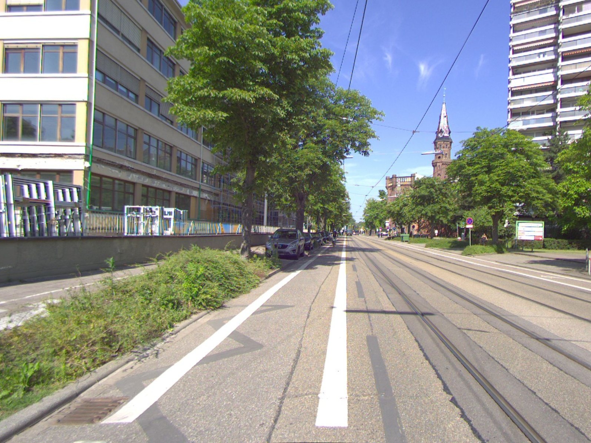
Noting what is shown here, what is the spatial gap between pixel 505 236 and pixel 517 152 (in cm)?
1356

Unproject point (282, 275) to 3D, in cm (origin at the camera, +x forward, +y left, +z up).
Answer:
(1108, 39, -158)

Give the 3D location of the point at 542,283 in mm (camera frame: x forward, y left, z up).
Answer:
(10358, -7313, -1762)

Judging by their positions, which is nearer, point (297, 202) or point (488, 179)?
point (297, 202)

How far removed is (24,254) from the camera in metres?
8.98

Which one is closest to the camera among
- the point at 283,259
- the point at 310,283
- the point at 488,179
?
the point at 310,283

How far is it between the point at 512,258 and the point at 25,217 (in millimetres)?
22838

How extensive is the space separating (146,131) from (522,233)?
38829 millimetres

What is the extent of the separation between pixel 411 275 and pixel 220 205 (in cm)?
4082

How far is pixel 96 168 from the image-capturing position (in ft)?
83.4

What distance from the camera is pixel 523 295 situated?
8135 mm

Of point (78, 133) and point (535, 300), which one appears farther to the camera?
point (78, 133)

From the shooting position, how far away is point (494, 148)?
30.0 meters

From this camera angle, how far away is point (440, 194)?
56.3 metres

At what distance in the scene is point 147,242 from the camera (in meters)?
14.3

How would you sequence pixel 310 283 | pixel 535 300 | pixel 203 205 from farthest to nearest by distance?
pixel 203 205, pixel 310 283, pixel 535 300

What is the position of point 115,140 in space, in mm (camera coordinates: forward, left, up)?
(33248, 15878, 6859)

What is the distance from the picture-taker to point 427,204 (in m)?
54.8

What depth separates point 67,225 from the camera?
12476mm

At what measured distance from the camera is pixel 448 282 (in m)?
10.1

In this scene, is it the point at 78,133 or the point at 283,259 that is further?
the point at 78,133

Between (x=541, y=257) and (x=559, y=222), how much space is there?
18759mm

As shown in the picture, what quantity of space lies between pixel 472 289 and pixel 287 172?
16.7 m
